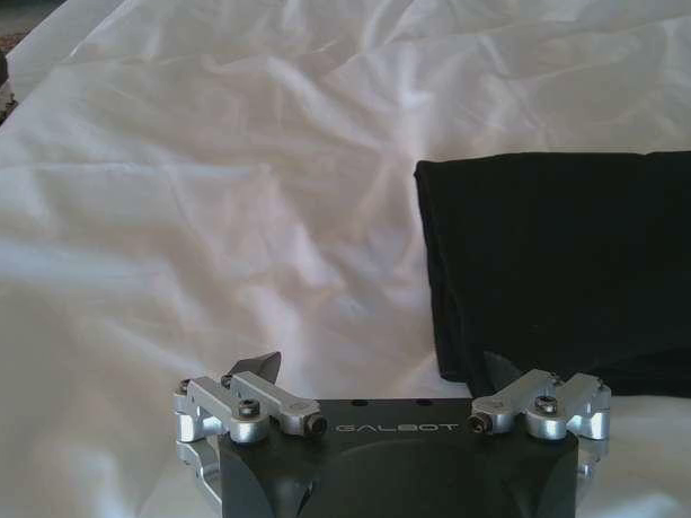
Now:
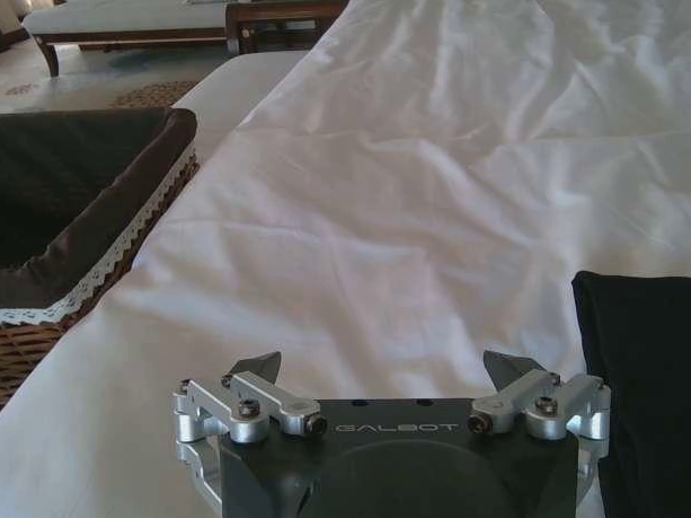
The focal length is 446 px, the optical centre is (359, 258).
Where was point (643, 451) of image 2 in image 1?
[466, 314]
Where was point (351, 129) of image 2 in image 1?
[194, 53]
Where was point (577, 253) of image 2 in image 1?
[423, 148]
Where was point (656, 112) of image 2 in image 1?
[502, 9]
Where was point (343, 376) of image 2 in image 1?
[183, 301]
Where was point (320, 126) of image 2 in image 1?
[158, 53]
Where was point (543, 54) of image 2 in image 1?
out of view
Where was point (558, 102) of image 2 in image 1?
[411, 6]
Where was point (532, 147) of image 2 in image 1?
[382, 52]
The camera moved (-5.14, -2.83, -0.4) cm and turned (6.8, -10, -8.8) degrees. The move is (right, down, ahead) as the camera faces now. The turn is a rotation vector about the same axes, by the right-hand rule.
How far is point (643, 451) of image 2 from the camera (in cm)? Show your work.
Same point in image 1: (466, 314)
Lens distortion: small
Corrected for the turn = (466, 314) rotated by (-6.8, 10, 8.8) degrees = (541, 397)
Shift in x = 541 - 643 = -102 px
Pixels from centre = 541 - 359 = 182 px
Depth = (focal length * move right - pixels from centre * move ahead) / shift = (446 * (-5.14) - 182 * (-0.4)) / (-102) = (-2292.44 - (-72.8)) / (-102) = -2219.64 / (-102) = 21.8 cm
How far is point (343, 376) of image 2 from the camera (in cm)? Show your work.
Same point in image 1: (183, 301)
Lens distortion: small
Corrected for the turn = (183, 301) rotated by (-6.8, 10, 8.8) degrees = (258, 331)
Shift in x = 258 - 343 = -85 px
Pixels from centre = 258 - 359 = -101 px
Depth = (focal length * move right - pixels from centre * move ahead) / shift = (446 * (-5.14) - (-101) * (-0.4)) / (-85) = (-2292.44 - 40.4) / (-85) = -2332.84 / (-85) = 27.4 cm
